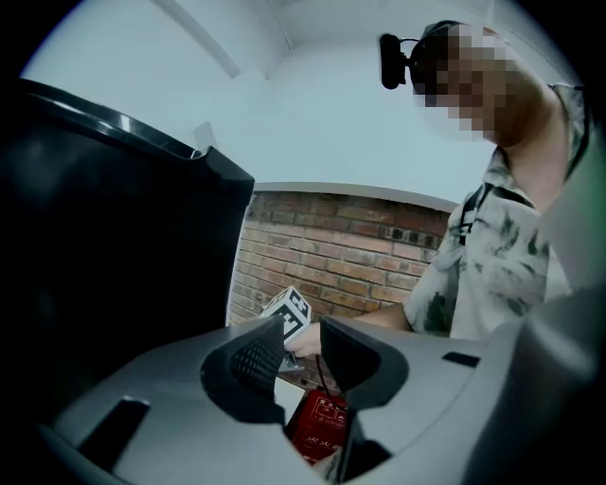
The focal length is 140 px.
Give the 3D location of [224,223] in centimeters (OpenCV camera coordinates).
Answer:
(-7.1, -1.9, 12.0)

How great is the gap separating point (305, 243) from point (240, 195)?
1.653 ft

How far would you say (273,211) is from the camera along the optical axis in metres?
0.703

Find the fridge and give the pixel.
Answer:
[95, 237]

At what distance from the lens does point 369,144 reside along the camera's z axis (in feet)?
1.312

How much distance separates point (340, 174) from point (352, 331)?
0.464 meters

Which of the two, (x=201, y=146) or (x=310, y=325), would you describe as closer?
(x=310, y=325)

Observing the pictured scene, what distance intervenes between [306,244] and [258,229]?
0.898 ft

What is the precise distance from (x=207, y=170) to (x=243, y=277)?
71.6 centimetres

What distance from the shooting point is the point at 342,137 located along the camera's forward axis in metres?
0.433

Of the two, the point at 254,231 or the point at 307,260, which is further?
the point at 254,231

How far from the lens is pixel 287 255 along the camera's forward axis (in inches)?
25.58

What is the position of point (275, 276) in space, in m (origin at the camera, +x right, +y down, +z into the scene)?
(-0.133, 0.154, 0.659)

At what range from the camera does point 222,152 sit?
0.555m

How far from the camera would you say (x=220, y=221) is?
11.5 centimetres

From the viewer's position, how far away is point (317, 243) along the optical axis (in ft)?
1.989

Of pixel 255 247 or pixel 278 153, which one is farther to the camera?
pixel 255 247

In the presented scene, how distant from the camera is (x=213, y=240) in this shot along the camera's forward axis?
0.113 metres
